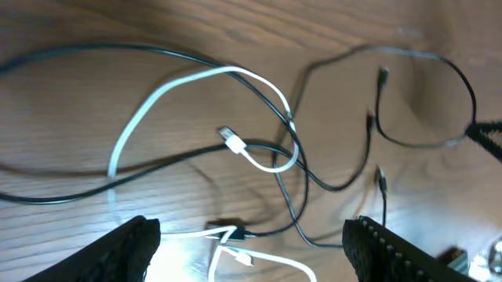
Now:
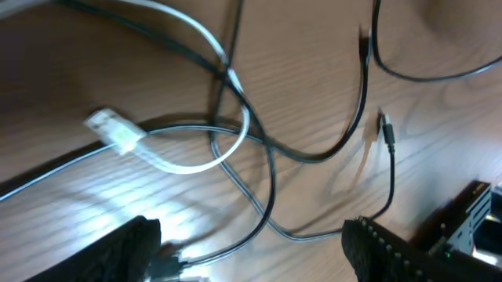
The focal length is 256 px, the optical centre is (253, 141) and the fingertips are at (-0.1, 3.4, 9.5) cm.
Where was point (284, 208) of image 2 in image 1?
[308, 219]
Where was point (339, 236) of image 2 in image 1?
[343, 249]
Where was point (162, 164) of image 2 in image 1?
[254, 162]
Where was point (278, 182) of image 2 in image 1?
[306, 199]
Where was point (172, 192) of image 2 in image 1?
[248, 186]
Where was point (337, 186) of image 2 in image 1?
[343, 214]
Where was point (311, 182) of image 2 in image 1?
[326, 207]
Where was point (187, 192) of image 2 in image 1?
[256, 188]
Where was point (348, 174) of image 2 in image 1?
[351, 208]
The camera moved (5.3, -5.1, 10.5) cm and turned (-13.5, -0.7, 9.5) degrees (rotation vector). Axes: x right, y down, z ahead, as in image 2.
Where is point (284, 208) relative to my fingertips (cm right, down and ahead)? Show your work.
In image 1: (308, 219)
Lens distortion: small
Corrected for the turn = (308, 219) rotated by (13.5, 0.7, -9.5) degrees = (316, 147)
Parallax in y = 147 - 208 = -61 px
Pixels from centre = 147 - 141 = 6 px
Depth = (focal length · move down - pixels from centre · move ahead) / parallax = (256 · (-5.1) - 6 · 10.5) / (-61) = (-1305.6 - 63) / (-61) = -1368.6 / (-61) = 22.4 cm
Right of the camera = (x - centre x) · depth / focal length = (284 - 253) · 22.4 / 256 = 2.7 cm
Down from the camera = (y - centre y) · depth / focal length = (208 - 141) · 22.4 / 256 = 5.9 cm
From the fingertips = (right, down, depth) - fingertips = (2.7, 5.9, 22.4) - (-0.1, 3.4, 9.5) = (2.8, 2.5, 12.9) cm
Between the fingers? no
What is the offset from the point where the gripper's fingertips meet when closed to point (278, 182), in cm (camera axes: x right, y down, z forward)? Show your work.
In image 1: (306, 199)
Lens distortion: small
Corrected for the turn = (306, 199) rotated by (13.5, 0.7, -9.5) degrees = (312, 129)
Parallax in y = 129 - 182 = -53 px
Pixels from centre = 129 - 141 = -12 px
Depth = (focal length · move down - pixels from centre · move ahead) / parallax = (256 · (-5.1) - (-12) · 10.5) / (-53) = (-1305.6 - (-126)) / (-53) = -1179.6 / (-53) = 22.3 cm
Right of the camera = (x - centre x) · depth / focal length = (278 - 253) · 22.3 / 256 = 2.2 cm
Down from the camera = (y - centre y) · depth / focal length = (182 - 141) · 22.3 / 256 = 3.6 cm
From the fingertips = (right, down, depth) - fingertips = (2.2, 3.6, 22.3) - (-0.1, 3.4, 9.5) = (2.3, 0.2, 12.8) cm
Between the fingers? no
